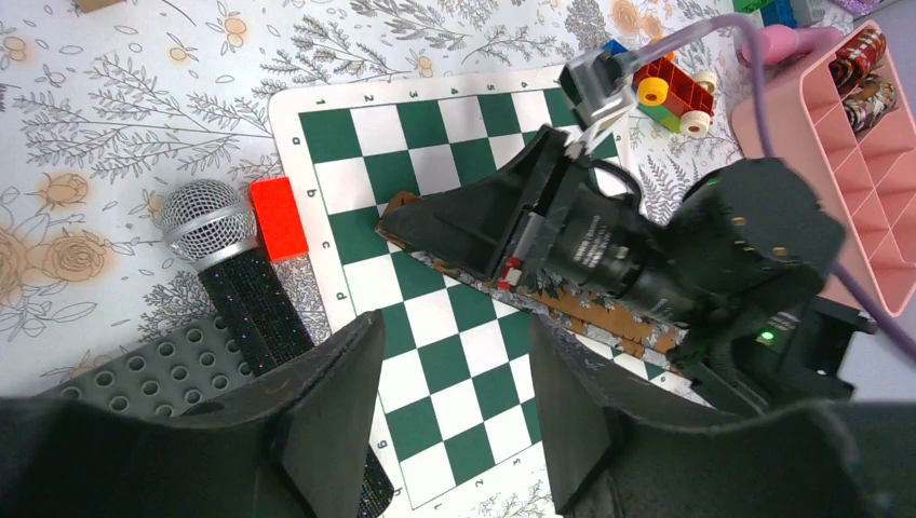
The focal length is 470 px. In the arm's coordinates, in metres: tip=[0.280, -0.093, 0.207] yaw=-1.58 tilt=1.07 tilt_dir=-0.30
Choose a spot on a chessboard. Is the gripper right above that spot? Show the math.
Chessboard: at (376, 139)
Going straight down, the gripper lands at: (326, 323)
Error right in the picture ≈ 0.031 m
Error up in the picture ≈ 0.137 m
Picture right, in the arm's axes = (cos(yaw), sin(yaw)) = (cos(-1.58), sin(-1.58)) = (-0.009, -1.000)
Picture up, in the arm's axes = (-sin(yaw), cos(yaw)) = (1.000, -0.009)
Move = error right × picture right + error up × picture up = 0.031 × (-0.009, -1.000) + 0.137 × (1.000, -0.009) = (0.137, -0.032) m
New position = tip + move = (0.280, -0.093) + (0.137, -0.032) = (0.417, -0.125) m
Length of the move = √(0.137² + (-0.032)²) = 0.141 m
Lined up (within 0.02 m)? 0.141 ≥ 0.02, so no
